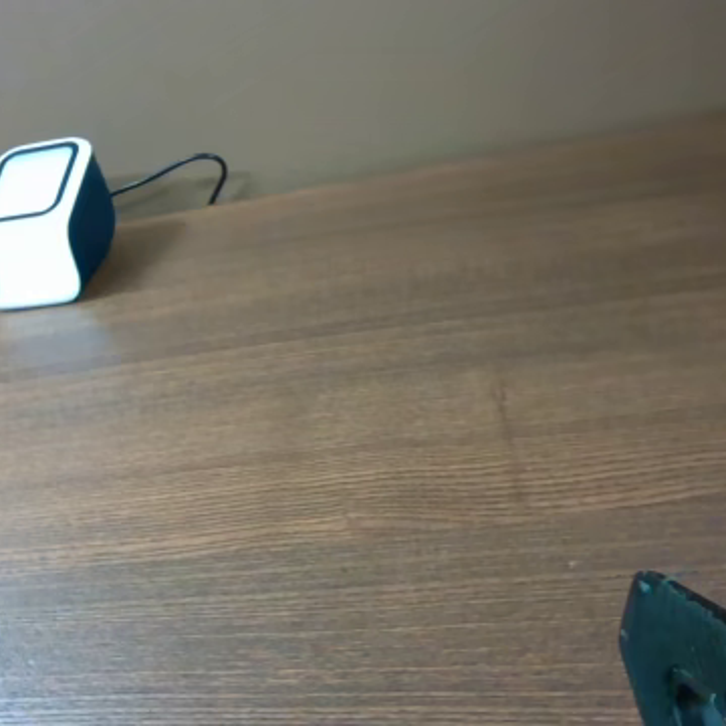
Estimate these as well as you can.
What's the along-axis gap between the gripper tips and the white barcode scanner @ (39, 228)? 392 mm.
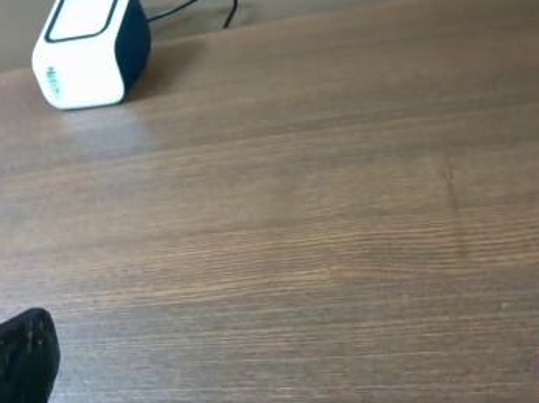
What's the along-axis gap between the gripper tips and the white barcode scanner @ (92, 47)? 391 mm.
